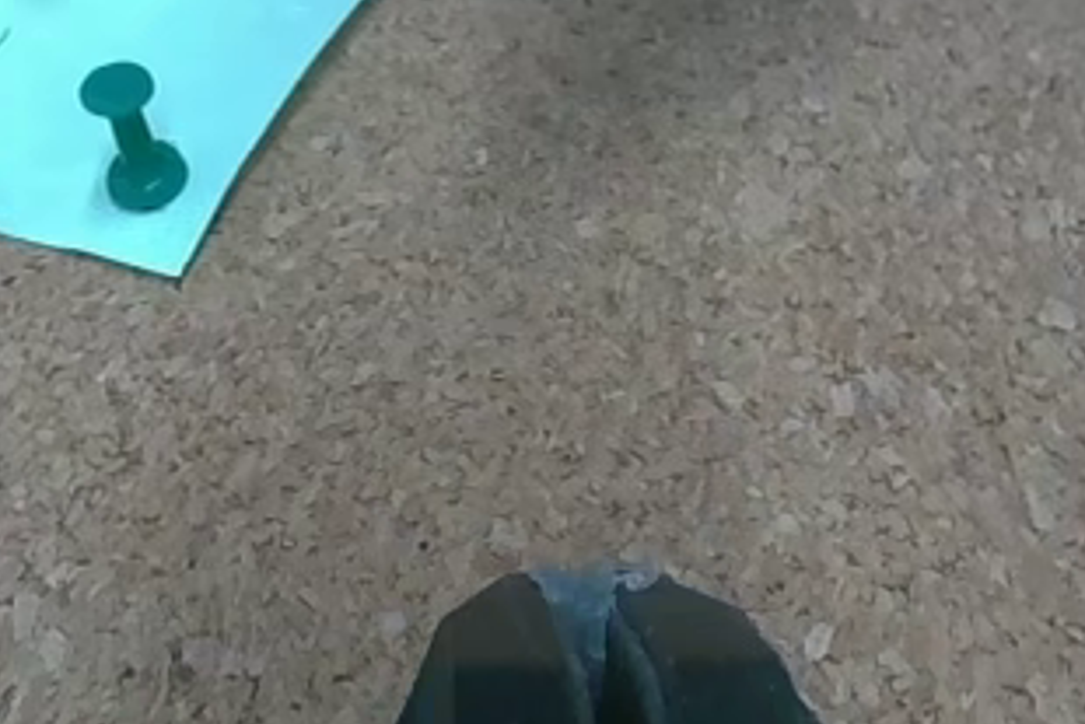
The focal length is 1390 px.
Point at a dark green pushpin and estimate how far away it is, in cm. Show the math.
Position in the image: (148, 173)
Edges: (105, 69), (159, 209)
Span in pixels = √((159 − 105)² + (209 − 69)²) = 150 px
Actual span ≈ 1.4 cm
Depth = focal length × actual span / span in pixels = 1390 × 1.4 / 150 = 13.0 cm
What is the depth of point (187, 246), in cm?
13.2
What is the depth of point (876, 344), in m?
0.121
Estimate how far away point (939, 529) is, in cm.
11.0
